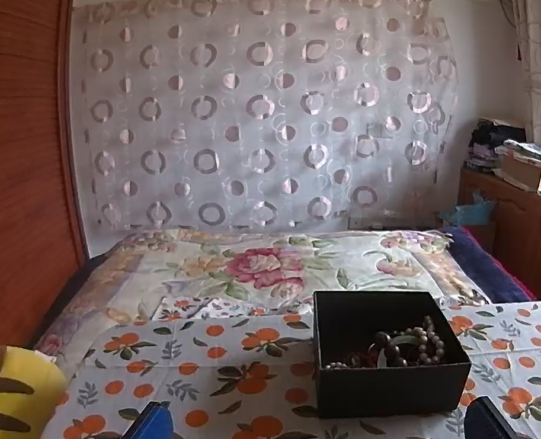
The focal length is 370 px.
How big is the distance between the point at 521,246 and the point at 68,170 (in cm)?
207.1

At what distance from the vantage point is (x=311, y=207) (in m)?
2.239

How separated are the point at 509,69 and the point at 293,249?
202.2 centimetres

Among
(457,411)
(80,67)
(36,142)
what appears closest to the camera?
(457,411)

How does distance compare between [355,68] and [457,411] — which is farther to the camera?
[355,68]

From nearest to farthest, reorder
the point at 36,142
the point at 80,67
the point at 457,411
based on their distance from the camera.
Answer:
the point at 457,411
the point at 36,142
the point at 80,67

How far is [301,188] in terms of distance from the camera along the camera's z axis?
2.207 m

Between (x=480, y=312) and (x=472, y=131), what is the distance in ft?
6.935

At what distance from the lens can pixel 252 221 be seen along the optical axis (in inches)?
88.54

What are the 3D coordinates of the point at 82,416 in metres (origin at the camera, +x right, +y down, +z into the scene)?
(-0.187, 0.172, 0.275)

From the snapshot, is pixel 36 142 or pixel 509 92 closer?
pixel 36 142

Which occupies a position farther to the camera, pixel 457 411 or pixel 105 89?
pixel 105 89

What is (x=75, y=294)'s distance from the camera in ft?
3.356

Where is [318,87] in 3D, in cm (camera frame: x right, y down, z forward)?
(25.6, -78.4, 204.3)

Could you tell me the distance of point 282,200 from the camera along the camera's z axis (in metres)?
2.223

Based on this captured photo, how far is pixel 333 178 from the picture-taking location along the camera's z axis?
2.193 meters

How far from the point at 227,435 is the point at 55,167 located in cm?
116.4

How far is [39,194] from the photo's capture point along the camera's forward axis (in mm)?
1002

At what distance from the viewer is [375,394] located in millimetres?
254

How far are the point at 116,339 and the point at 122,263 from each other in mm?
882

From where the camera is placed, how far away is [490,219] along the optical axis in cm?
179.2

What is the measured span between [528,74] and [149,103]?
2257 millimetres

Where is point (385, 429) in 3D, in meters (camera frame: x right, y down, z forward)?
(0.092, 0.169, 0.250)
